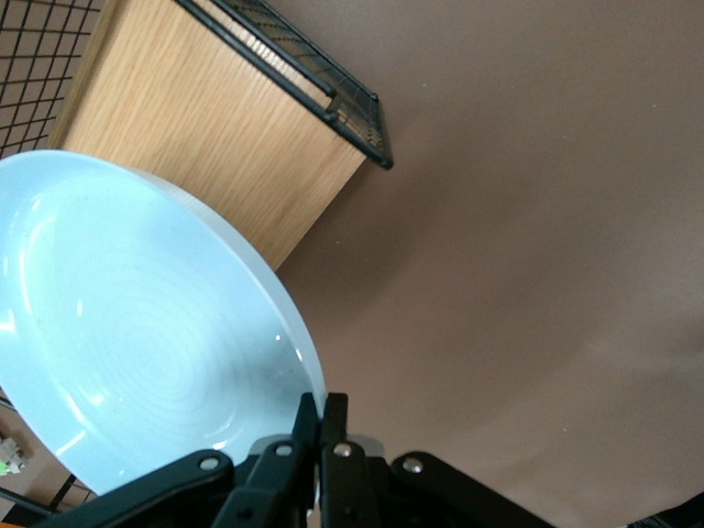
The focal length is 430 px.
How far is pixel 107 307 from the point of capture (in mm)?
190

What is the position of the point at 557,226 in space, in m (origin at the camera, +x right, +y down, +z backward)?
(0.203, -0.040, -0.426)

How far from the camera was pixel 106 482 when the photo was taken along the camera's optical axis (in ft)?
0.67

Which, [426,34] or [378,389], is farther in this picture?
[378,389]

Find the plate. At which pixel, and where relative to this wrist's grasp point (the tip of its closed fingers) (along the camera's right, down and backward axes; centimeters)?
(132, 352), offset (-9.3, -1.9, -3.4)

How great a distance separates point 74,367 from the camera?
0.681ft

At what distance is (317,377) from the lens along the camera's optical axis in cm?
14.6

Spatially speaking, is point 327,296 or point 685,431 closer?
point 327,296

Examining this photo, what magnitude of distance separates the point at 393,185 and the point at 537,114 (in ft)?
0.47

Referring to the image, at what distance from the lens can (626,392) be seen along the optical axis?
20.59 inches

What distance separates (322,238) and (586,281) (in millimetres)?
286

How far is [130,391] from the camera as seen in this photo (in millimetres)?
209

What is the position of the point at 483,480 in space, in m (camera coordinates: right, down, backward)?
(0.184, 0.307, -0.605)

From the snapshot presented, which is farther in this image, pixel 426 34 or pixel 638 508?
pixel 638 508

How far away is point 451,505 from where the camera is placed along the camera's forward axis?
0.312ft

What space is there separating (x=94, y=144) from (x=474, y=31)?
0.30 m

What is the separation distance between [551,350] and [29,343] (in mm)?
490

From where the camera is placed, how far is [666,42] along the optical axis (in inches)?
13.83
